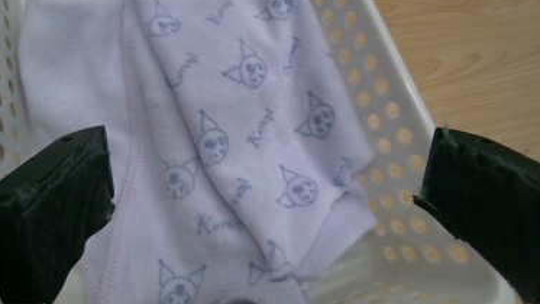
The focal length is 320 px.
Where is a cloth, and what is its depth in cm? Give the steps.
Pixel: (232, 110)
Edge pixels: (31, 131), (364, 131)
Size in pixels = 364 - 31 = 333 px
Real size ~ 19.6 cm
Depth = focal length * real size / size in pixels = 320 * 19.6 / 333 = 18.8 cm
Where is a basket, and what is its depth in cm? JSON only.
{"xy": [390, 103], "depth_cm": 17.1}
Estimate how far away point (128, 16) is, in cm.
19.5
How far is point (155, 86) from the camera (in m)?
0.18
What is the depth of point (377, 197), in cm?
19.2
